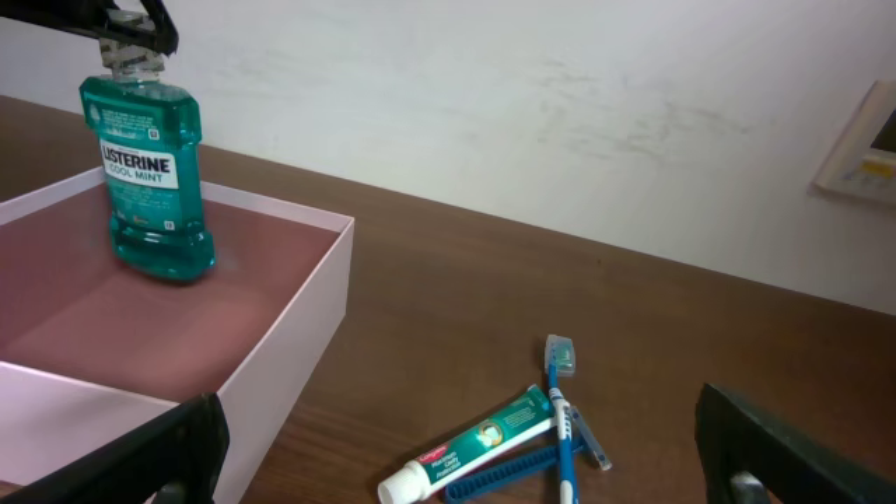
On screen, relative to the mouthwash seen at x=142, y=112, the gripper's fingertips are lower.
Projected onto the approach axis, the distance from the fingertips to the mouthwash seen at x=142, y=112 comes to 21.4 cm.
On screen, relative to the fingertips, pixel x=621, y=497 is lower.
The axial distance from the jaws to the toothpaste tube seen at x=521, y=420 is 16.0 cm.
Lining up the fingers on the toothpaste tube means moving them 5.1 cm right and 16.0 cm down.
